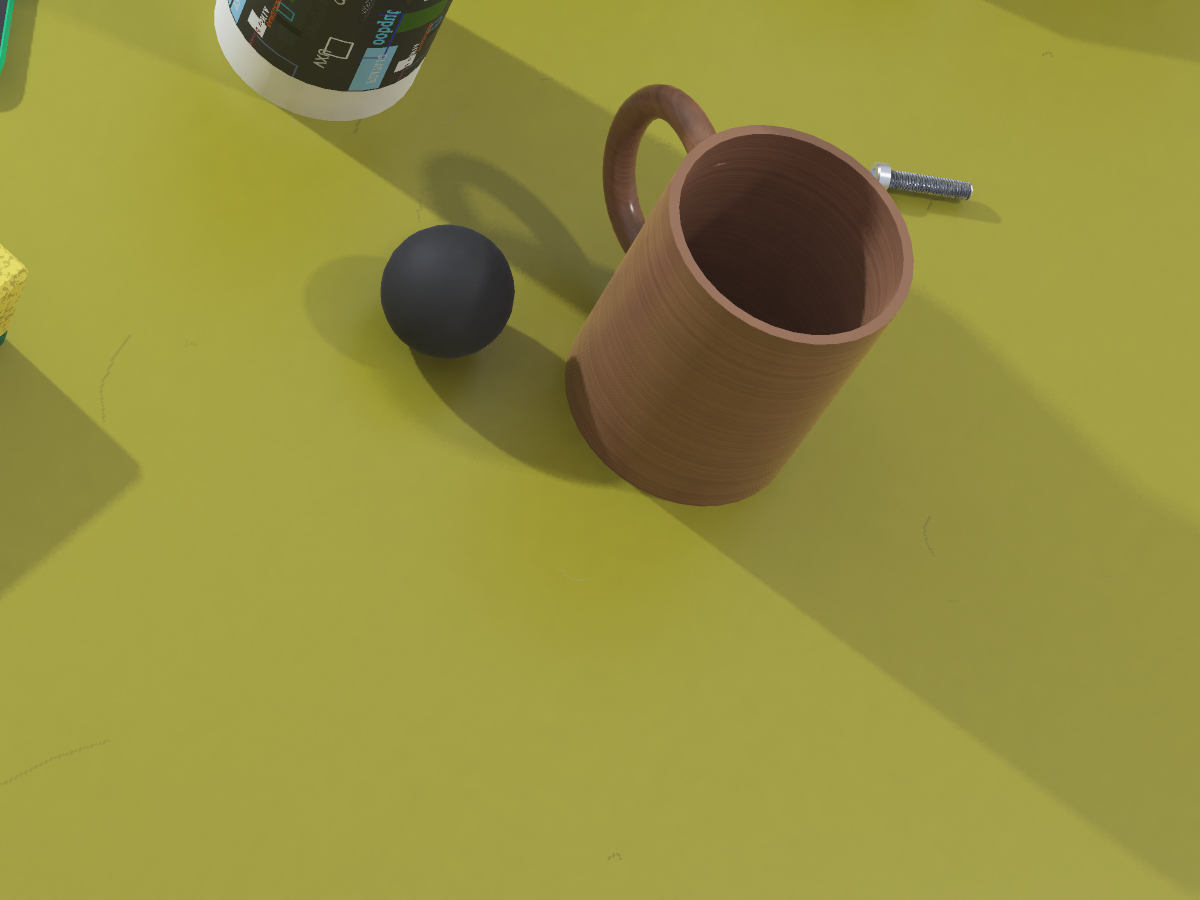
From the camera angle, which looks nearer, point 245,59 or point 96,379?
point 96,379

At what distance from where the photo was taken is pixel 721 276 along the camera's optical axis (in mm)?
1021

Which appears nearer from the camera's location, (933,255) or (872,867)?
(872,867)

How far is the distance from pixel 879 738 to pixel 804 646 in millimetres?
34

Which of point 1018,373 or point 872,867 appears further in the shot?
point 1018,373

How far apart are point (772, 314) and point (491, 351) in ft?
0.281

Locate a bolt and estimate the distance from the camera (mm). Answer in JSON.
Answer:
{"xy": [920, 182], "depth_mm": 1085}

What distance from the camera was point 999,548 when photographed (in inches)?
40.52

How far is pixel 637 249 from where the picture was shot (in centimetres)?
96.0

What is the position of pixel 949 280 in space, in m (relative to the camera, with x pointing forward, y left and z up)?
(1.077, -0.109, 0.053)

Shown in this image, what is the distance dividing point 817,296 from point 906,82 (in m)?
0.138

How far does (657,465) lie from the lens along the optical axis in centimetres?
98.5

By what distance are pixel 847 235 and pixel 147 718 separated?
243 millimetres

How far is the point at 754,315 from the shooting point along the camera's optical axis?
1028mm

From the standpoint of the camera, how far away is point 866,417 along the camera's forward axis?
3.406ft

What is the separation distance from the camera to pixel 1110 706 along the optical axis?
101.3cm

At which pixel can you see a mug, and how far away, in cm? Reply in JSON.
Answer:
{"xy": [699, 357], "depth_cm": 94.4}

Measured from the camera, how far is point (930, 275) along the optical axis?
3.529 ft

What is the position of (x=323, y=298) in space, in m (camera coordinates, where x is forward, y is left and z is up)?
(0.994, 0.080, 0.044)
